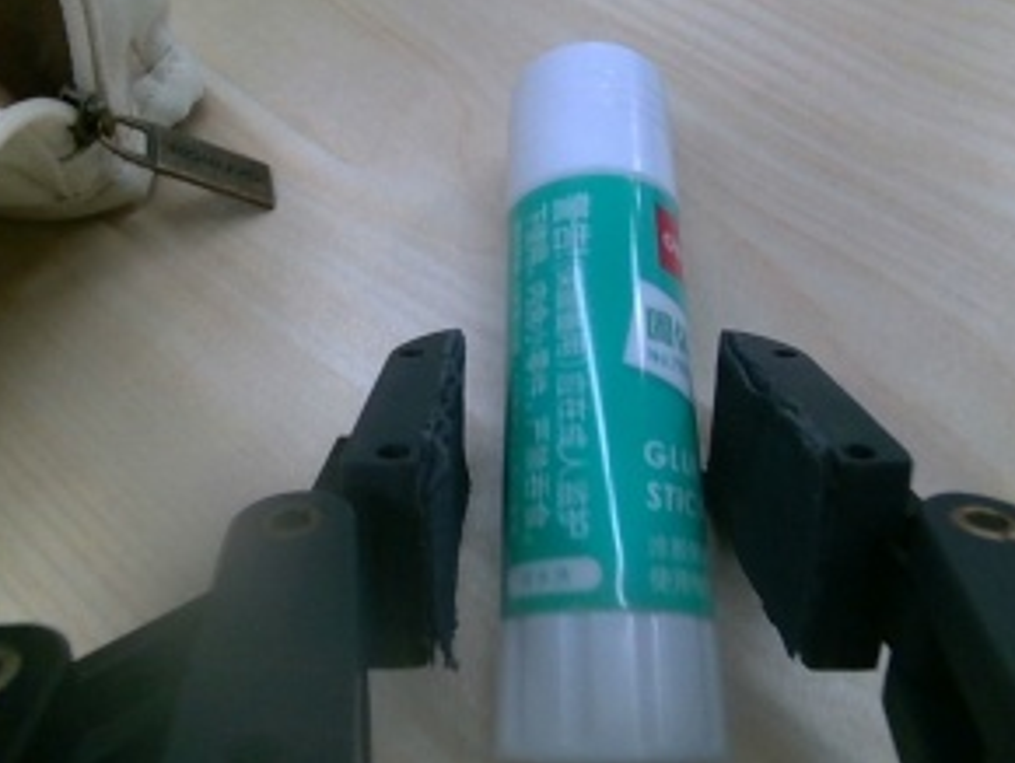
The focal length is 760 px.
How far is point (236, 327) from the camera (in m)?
0.127
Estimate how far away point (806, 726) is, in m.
0.100
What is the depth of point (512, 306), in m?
0.099
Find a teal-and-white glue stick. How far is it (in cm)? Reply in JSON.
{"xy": [610, 680], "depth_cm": 7.5}
